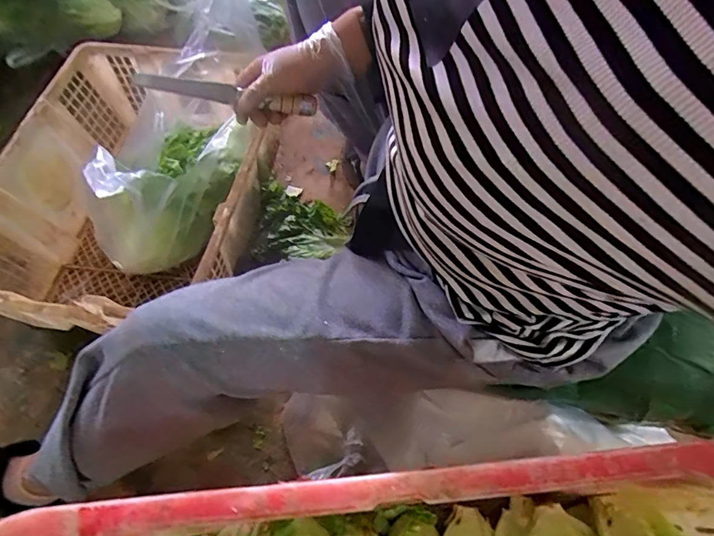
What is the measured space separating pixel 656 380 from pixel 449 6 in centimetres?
41.9

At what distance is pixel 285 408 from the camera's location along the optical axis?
69.2cm

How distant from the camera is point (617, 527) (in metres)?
0.482

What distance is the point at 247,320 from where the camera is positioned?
1.307 ft

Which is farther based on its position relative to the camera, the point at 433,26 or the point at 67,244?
the point at 67,244

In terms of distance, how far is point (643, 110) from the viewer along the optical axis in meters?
0.141

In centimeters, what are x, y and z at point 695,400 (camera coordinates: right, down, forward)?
(33.6, 13.2, 43.5)

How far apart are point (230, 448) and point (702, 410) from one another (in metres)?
0.610

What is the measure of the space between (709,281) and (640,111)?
2.63 inches

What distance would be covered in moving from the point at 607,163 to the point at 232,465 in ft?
2.158

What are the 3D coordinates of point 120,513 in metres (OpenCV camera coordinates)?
(-0.171, 0.178, 0.326)

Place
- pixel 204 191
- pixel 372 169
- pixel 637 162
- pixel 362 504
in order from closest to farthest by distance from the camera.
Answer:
pixel 637 162 < pixel 362 504 < pixel 372 169 < pixel 204 191

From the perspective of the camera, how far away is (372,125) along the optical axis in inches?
23.23

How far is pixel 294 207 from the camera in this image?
87.1 cm

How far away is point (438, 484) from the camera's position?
1.061 feet

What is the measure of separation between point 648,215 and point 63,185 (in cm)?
81.1

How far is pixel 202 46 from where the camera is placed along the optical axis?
646 millimetres

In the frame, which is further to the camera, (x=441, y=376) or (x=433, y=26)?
(x=441, y=376)

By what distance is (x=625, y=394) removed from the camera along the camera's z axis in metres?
0.465

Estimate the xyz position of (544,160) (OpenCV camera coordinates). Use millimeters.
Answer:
(77, -44, 180)

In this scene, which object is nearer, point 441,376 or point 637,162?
point 637,162

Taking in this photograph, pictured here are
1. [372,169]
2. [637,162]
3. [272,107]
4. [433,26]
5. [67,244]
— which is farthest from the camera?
[67,244]

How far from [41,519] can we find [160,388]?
117 mm
